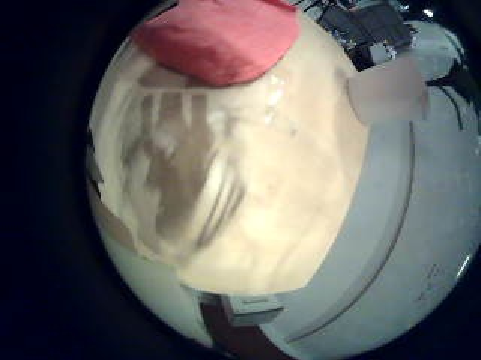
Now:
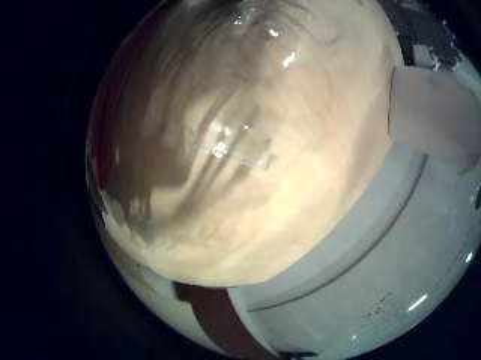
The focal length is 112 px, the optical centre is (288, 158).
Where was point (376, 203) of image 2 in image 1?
[385, 192]
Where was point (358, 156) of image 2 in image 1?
[339, 136]
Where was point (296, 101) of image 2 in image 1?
[297, 108]
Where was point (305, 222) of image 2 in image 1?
[322, 185]
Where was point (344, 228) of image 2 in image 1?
[366, 226]
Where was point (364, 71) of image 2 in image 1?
[324, 90]
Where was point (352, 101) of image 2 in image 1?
[322, 105]
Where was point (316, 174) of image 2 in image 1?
[316, 143]
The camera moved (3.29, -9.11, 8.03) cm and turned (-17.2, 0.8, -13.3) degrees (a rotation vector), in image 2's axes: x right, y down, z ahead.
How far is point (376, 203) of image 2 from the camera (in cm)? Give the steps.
Same point in image 1: (385, 192)
Lens distortion: too large to triangulate
Depth by eye: about 51.0 cm
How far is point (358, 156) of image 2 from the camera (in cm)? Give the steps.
Same point in image 1: (339, 136)
Lens distortion: too large to triangulate
Depth by eye: about 14.5 cm
